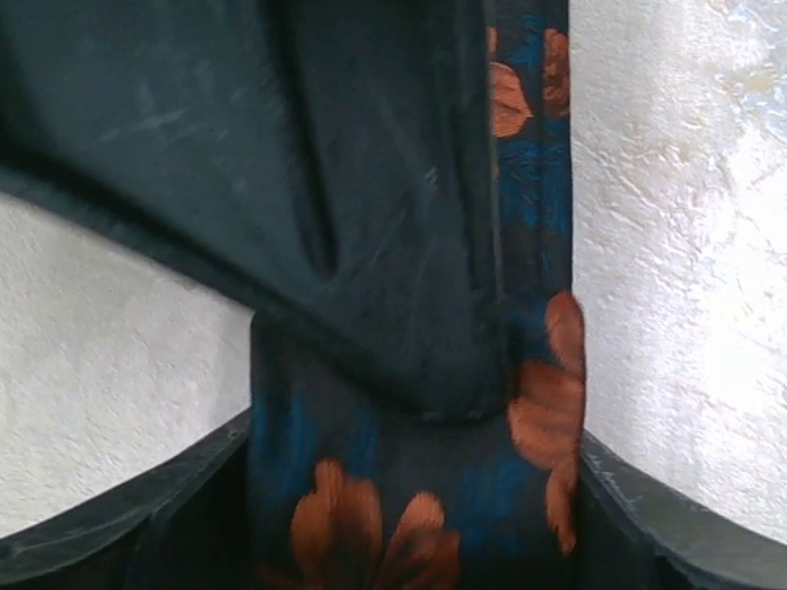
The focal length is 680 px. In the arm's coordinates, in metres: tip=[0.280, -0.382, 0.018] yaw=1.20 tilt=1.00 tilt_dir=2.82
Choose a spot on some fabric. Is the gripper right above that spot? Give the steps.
Fabric: pixel (411, 510)
Spot straight below the gripper: (408, 420)
Gap right in the picture ≈ 0.005 m
Gap up in the picture ≈ -0.014 m
Picture right, in the arm's axes = (cos(yaw), sin(yaw)) = (cos(1.20), sin(1.20)) = (0.362, 0.932)
Picture up, in the arm's axes = (-sin(yaw), cos(yaw)) = (-0.932, 0.362)
Move = gap right × picture right + gap up × picture up = 0.005 × (0.362, 0.932) + (-0.014) × (-0.932, 0.362) = (0.015, 0.000) m
Target = tip + move = (0.280, -0.382) + (0.015, 0.000) = (0.295, -0.382) m
Length of the move = √(0.015² + 0.000²) = 0.015 m
Lined up (within 0.02 m)? 0.015 < 0.02, so yes
